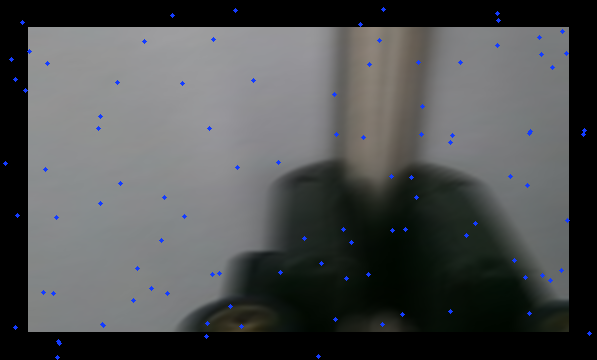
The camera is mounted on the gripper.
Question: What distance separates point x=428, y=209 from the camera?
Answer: around 3.1 inches

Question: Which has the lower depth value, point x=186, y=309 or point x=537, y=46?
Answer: point x=537, y=46

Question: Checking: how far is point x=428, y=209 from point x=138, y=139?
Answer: around 1.9 inches

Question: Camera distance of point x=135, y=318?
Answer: around 4.2 inches

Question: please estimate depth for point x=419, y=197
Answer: around 3.3 inches

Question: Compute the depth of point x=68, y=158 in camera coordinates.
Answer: around 4.0 inches

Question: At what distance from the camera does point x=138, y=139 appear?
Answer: around 4.0 inches

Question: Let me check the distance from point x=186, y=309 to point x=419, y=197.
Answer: around 1.8 inches

